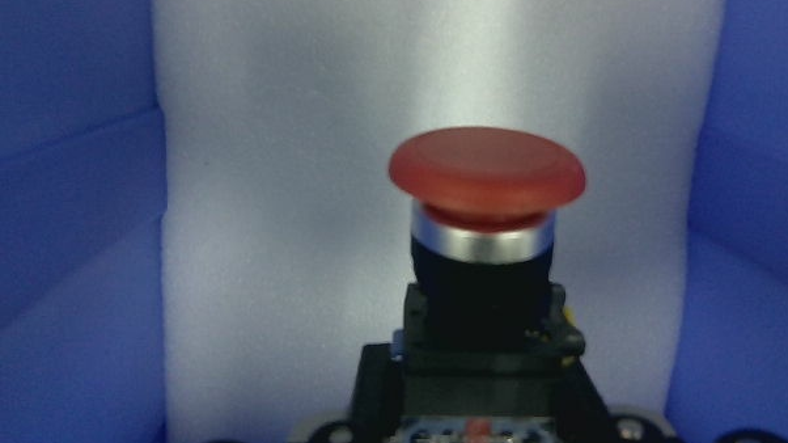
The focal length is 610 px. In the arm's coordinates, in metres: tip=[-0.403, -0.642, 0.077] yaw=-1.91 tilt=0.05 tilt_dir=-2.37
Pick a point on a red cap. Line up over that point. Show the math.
Red cap: pixel (495, 178)
Spot straight below the gripper: (466, 378)
Gap right in the image: about 0.002 m
Gap up in the image: about 0.059 m
Image right, in the arm's axes = (cos(yaw), sin(yaw)) = (cos(-1.91), sin(-1.91)) = (-0.333, -0.943)
Image up, in the arm's axes = (-sin(yaw), cos(yaw)) = (0.943, -0.333)
Move = gap right * image right + gap up * image up = 0.002 * (-0.333, -0.943) + 0.059 * (0.943, -0.333) = (0.055, -0.022) m
Target = tip + move = (-0.403, -0.642) + (0.055, -0.022) = (-0.348, -0.664) m
Length of the move = sqrt(0.055^2 + (-0.022)^2) = 0.059 m
Lined up before moving (within 0.02 m)? 0.059 >= 0.02, so no
